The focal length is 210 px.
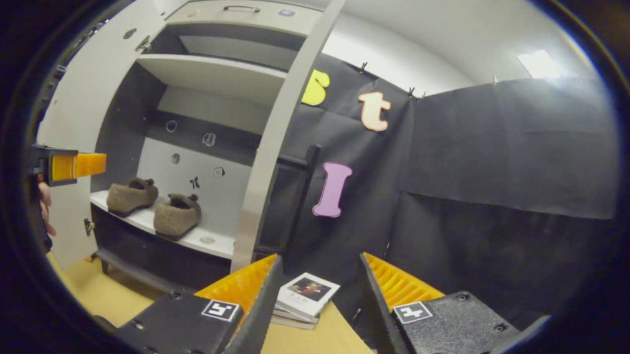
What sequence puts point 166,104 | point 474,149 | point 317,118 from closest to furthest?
point 166,104 < point 474,149 < point 317,118

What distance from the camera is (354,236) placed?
1.059m

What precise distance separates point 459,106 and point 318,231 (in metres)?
1.074

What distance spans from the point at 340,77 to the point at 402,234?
107.8 centimetres

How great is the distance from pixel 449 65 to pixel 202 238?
2.102 meters

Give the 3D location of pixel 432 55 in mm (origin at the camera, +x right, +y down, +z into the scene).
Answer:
(973, -1168, 1158)

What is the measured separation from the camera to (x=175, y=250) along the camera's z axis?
0.536 meters

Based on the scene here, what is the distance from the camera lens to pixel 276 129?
0.144 meters

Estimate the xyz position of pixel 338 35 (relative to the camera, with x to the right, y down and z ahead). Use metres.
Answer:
(0.148, -1.082, 1.008)

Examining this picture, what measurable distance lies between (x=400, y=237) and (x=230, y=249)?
3.052ft

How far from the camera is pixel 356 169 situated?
1.031 metres

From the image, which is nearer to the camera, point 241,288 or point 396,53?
point 241,288

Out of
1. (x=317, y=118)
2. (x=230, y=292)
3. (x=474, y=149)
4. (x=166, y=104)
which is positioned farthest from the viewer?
(x=317, y=118)

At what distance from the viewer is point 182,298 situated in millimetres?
61

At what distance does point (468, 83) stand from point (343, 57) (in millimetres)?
1269

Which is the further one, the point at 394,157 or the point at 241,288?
the point at 394,157

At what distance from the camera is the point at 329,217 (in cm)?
103.6

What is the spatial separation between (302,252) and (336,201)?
1.246 feet

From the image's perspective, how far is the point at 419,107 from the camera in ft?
3.374

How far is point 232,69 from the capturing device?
36.0cm

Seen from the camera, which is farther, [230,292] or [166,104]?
[166,104]

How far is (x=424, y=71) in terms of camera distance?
1.130 metres

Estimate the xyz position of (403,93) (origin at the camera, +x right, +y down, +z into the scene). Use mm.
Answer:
(547, -593, 1055)
